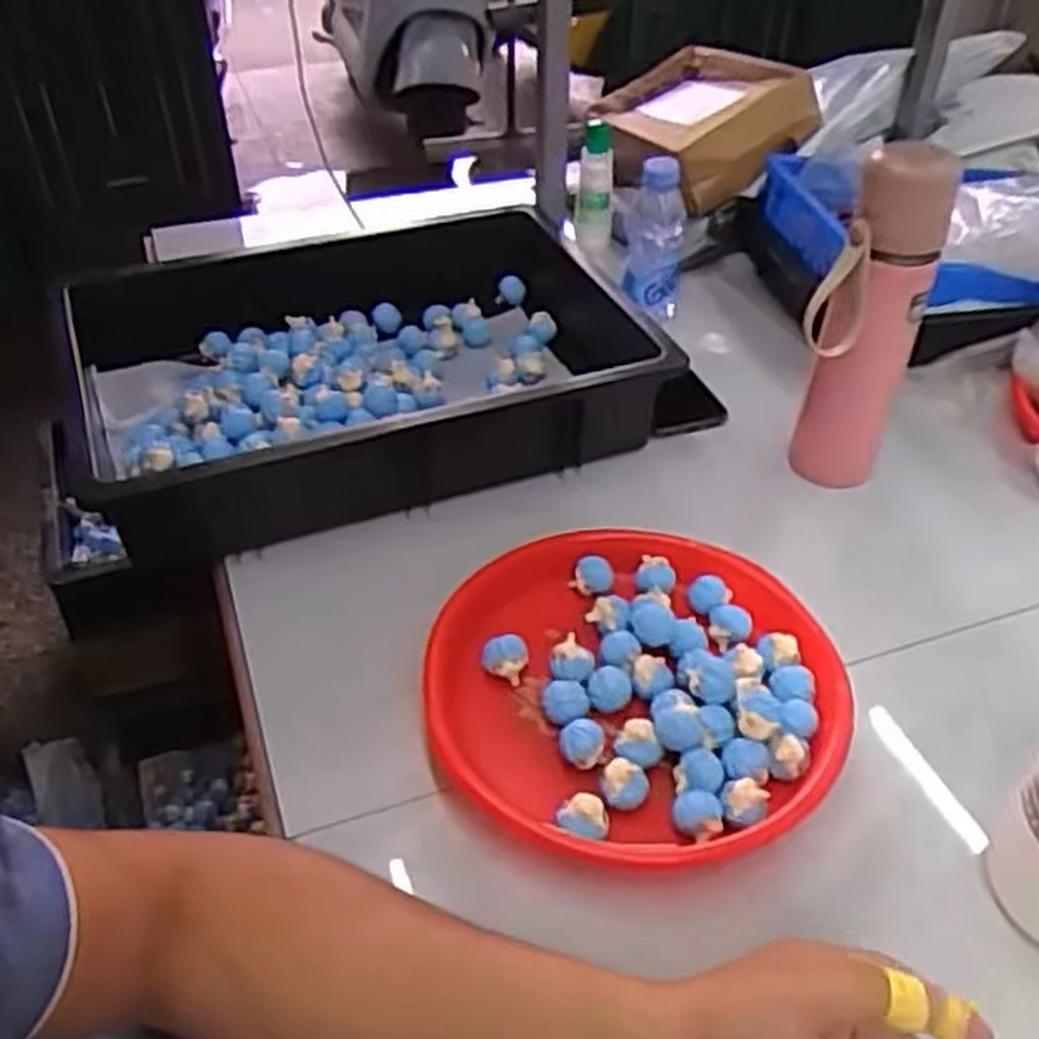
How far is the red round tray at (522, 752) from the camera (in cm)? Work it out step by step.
Endpoints: (421, 698), (853, 698)
Real span ~ 26.8 cm
Apparent span = 853 - 421 = 432 px
Focal length ~ 980 px
Distance from the camera = focal length * real span / apparent span = 980 * 26.8 / 432 = 60.8 cm
